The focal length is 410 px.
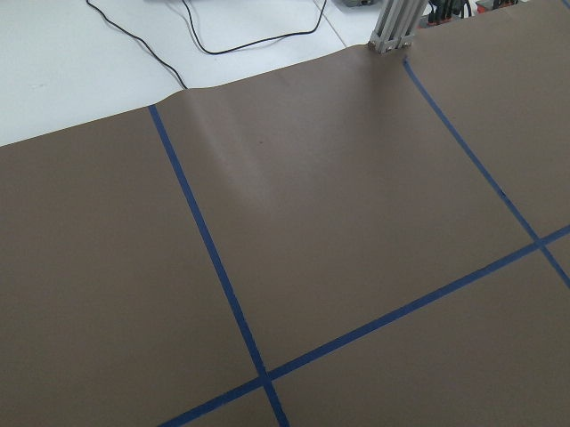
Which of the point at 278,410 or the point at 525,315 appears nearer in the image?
the point at 278,410

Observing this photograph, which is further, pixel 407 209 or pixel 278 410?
pixel 407 209

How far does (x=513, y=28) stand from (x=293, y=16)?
0.413 meters

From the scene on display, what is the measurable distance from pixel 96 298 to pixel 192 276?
0.108m

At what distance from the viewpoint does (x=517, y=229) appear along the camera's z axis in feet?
1.824

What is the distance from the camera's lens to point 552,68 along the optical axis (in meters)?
0.701

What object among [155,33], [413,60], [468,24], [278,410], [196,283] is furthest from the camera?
[155,33]

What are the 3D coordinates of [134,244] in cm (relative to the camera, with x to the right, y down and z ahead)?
(-18.0, 3.4, 49.6)

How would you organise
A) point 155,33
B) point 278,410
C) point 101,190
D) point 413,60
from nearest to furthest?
point 278,410 < point 101,190 < point 413,60 < point 155,33

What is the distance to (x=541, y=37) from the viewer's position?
2.406ft

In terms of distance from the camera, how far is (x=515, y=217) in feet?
1.851

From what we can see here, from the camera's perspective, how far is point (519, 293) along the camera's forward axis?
1.694ft

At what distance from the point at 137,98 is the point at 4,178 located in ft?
0.893

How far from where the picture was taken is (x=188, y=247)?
501 millimetres

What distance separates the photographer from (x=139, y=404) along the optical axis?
1.387 ft

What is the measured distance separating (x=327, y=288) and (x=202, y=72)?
484mm

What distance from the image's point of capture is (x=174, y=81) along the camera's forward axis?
743 millimetres

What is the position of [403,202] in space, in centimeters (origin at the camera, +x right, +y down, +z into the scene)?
(15.9, -1.8, 55.8)

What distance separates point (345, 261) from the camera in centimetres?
51.2

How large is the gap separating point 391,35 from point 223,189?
0.362 metres

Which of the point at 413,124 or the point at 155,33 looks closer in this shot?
the point at 413,124

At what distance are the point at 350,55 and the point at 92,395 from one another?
58.8 centimetres

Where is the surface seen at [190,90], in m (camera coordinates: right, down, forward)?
(-0.138, -0.183, 0.602)
